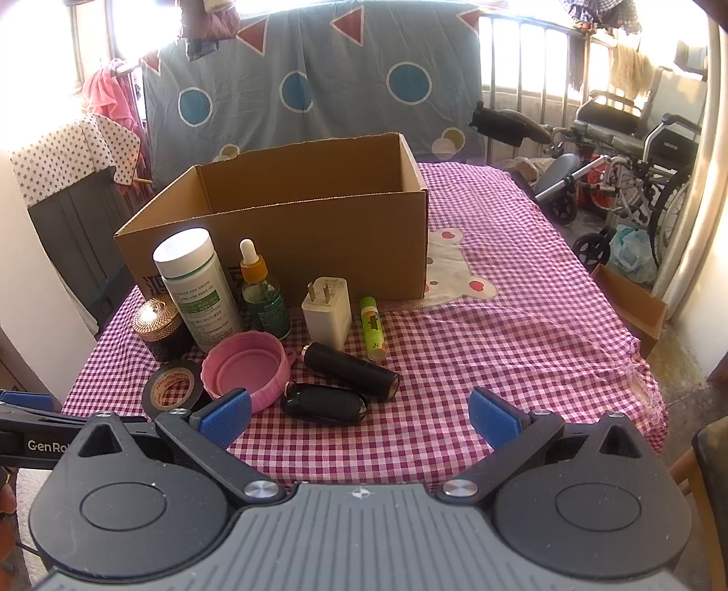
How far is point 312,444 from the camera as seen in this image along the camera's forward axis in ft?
0.750

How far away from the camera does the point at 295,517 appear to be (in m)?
0.049

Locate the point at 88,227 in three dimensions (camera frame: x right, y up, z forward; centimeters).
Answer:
(-103.2, 31.6, 95.1)

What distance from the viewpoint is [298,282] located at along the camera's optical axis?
0.315 m

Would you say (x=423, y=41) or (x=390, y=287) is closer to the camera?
(x=390, y=287)

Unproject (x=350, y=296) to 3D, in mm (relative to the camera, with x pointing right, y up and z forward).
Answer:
(-11, 14, 327)

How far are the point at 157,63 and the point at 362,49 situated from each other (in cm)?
108.9

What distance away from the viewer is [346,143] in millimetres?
422

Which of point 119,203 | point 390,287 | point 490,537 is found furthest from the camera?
point 119,203

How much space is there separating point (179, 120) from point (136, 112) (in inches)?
13.54

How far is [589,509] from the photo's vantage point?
42 millimetres

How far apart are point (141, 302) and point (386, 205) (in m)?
0.326

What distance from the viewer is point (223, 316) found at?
0.929 ft

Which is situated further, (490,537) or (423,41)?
(423,41)

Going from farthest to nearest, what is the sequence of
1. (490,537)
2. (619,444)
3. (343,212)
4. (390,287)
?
(390,287) → (343,212) → (619,444) → (490,537)

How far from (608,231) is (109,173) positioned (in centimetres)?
191.6

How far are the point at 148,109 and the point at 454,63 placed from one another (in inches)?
63.18

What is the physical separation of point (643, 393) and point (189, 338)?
0.427 meters

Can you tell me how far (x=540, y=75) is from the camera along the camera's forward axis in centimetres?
125.6

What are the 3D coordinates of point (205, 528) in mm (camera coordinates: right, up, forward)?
(-25, -35, 42)

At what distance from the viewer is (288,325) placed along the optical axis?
307 millimetres

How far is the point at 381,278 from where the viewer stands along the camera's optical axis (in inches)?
12.33

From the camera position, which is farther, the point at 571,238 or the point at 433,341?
the point at 571,238
